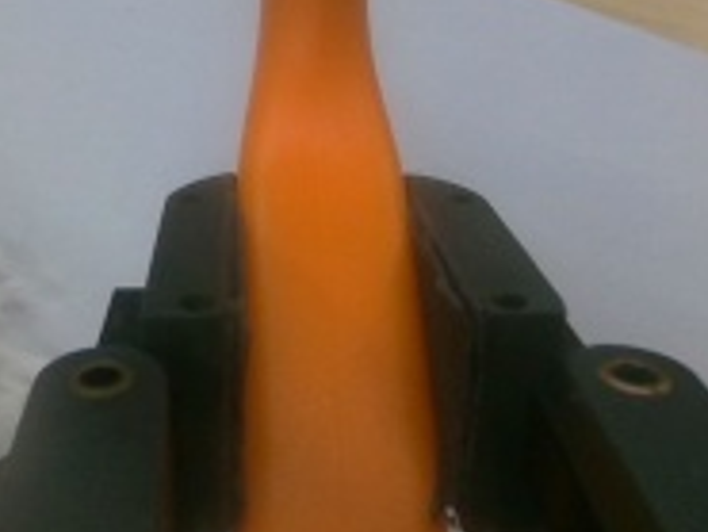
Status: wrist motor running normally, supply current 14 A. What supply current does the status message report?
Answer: 14 A
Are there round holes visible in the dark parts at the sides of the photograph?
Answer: Yes, round holes are visible in the dark parts on both sides.
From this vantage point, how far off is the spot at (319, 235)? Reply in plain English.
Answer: The range from the camera to the spot at (319, 235) is 8.4 cm.
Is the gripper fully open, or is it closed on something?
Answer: Closed on an orange object
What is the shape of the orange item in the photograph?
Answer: It is elongated, with a narrower neck at the top that widens towards the bottom.
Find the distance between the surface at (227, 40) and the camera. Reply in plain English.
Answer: The distance between the camera and the surface at (227, 40) comes out to 30.1 cm.
